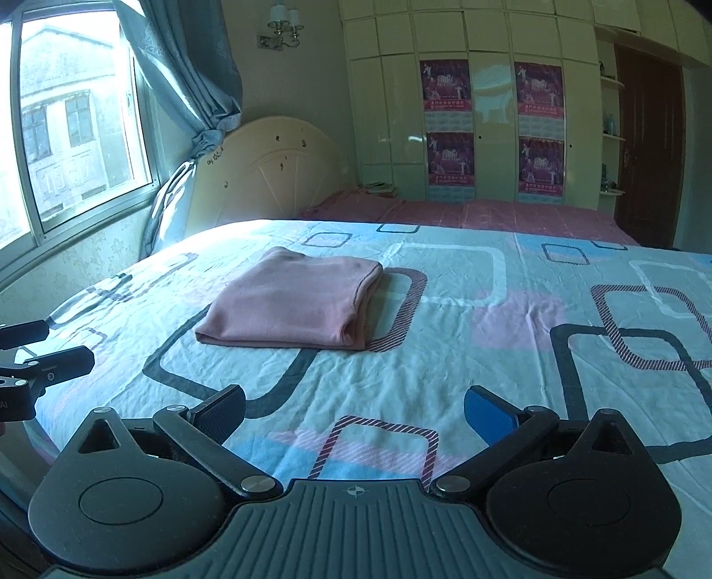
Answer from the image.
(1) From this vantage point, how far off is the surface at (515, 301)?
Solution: Approx. 19.5 inches
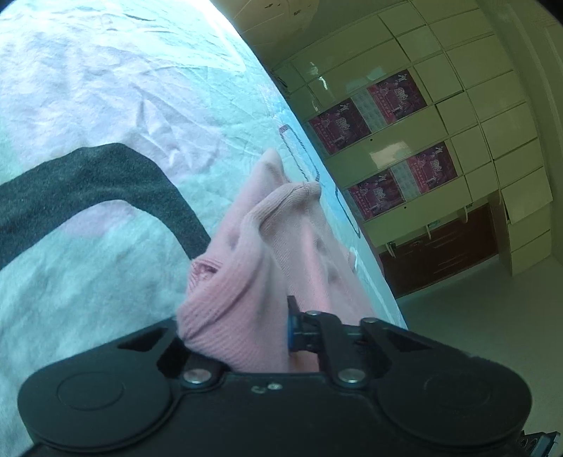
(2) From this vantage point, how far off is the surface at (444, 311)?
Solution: Approx. 111.2 inches
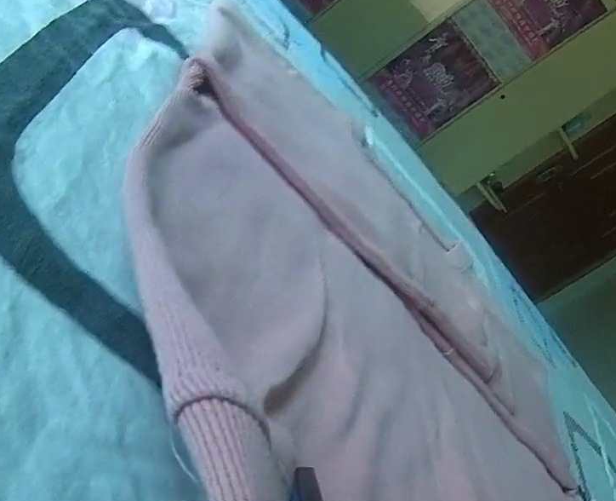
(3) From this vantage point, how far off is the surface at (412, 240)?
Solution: Approx. 20.4 inches
